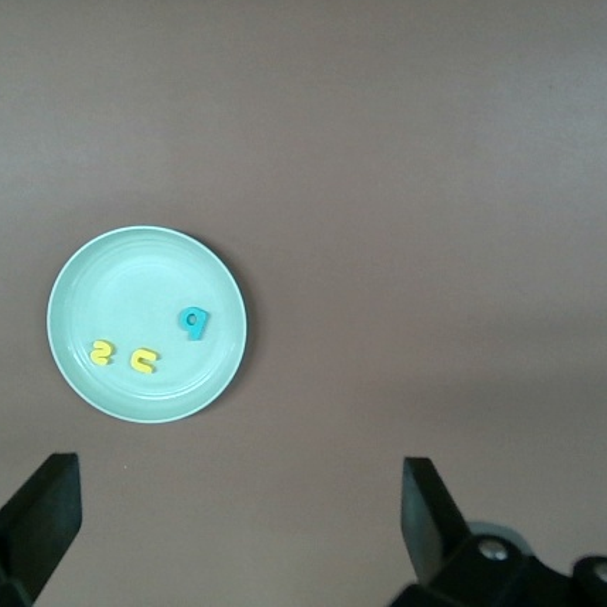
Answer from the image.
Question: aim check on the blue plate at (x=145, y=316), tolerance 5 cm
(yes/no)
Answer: No

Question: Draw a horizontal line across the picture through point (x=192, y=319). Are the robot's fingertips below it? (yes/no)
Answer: Yes.

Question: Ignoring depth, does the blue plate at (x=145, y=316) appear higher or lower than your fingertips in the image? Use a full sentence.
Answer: The blue plate at (x=145, y=316) is higher in the image.

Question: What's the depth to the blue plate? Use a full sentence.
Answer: The blue plate appears at a camera distance of 55.8 cm.

